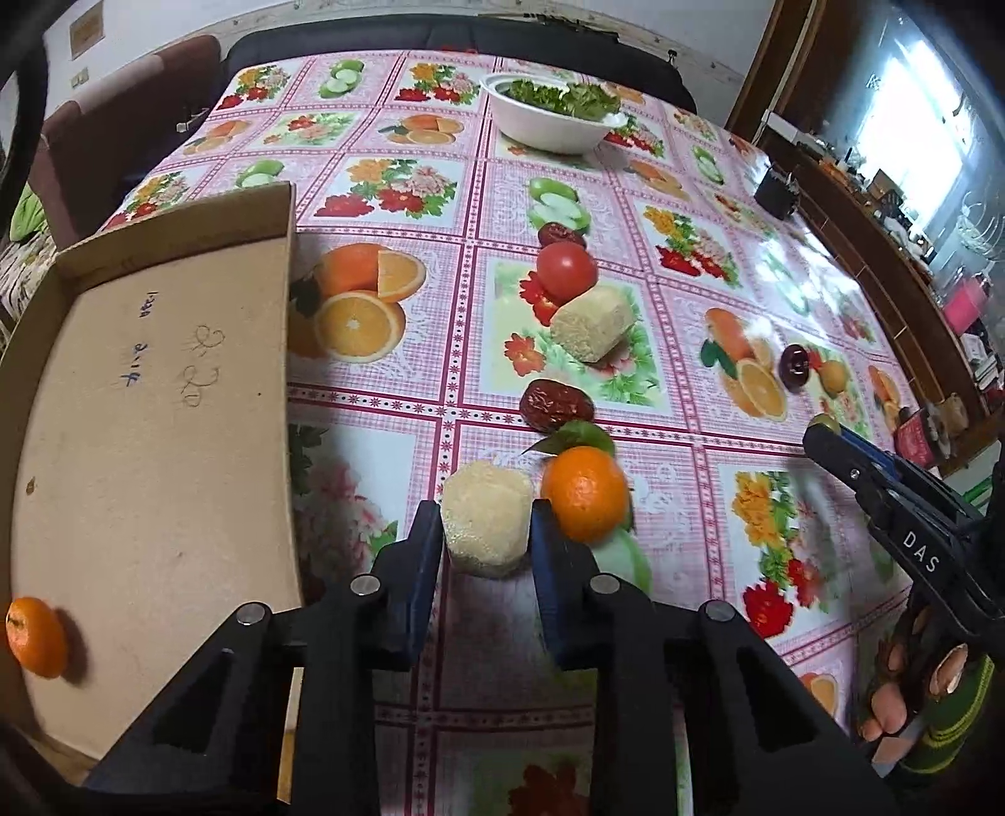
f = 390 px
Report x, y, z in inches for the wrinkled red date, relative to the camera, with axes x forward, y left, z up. [6.0, -1.1, 0.1]
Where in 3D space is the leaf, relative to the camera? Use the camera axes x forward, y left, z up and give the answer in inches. [5.7, -1.6, -0.3]
